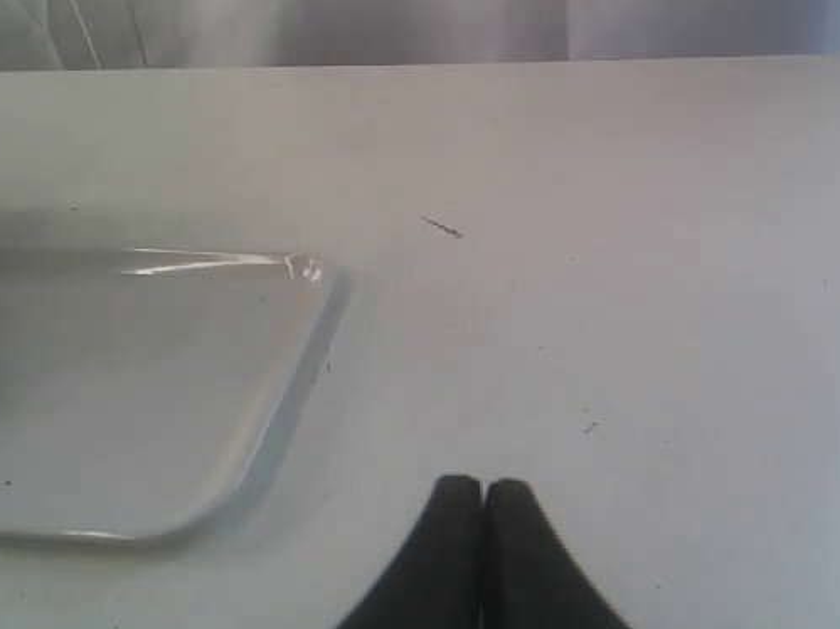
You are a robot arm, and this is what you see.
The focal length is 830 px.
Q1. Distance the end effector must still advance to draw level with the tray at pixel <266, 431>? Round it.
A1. Ignoring sideways offset, the tray at pixel <266, 431> is ahead of the fingertips along the approach axis by 22 cm.

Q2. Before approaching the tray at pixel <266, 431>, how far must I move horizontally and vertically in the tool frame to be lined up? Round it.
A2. The alignment correction needed for the tray at pixel <266, 431> in the tool frame is 9 cm to the left and 10 cm down.

